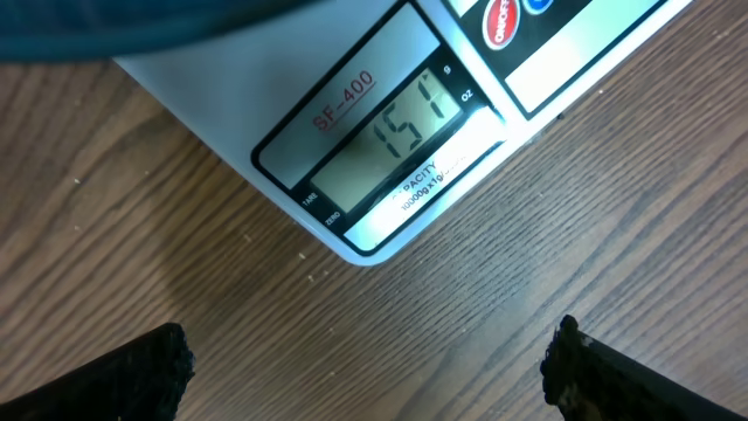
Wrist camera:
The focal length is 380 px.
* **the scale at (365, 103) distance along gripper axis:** 4.9 cm
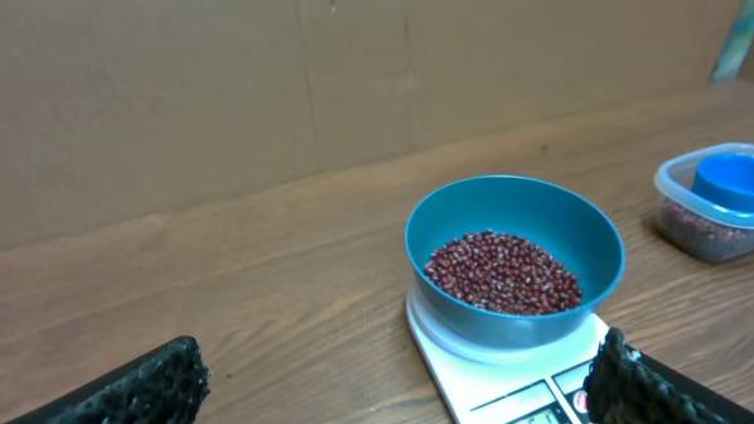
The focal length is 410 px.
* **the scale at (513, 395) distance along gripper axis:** 14.3 cm
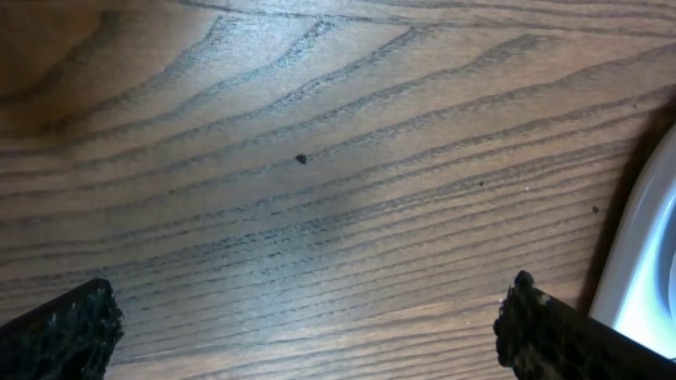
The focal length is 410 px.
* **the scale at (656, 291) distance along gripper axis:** 7.6 cm
